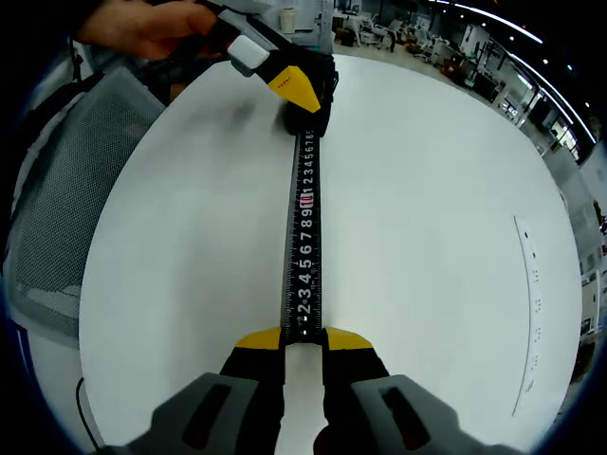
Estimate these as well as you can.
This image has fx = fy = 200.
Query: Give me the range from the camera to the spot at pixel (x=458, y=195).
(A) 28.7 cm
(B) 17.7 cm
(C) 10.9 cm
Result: (B)
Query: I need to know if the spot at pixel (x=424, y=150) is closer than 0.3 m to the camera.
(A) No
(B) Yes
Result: (B)
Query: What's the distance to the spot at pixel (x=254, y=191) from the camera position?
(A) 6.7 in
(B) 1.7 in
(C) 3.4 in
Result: (A)
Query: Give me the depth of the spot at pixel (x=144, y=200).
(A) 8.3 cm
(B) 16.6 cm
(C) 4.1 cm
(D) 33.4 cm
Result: (B)
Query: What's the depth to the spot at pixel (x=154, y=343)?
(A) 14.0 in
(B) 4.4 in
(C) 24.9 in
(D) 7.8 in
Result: (B)
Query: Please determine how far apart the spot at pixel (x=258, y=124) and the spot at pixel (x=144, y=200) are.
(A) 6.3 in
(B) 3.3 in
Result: (A)
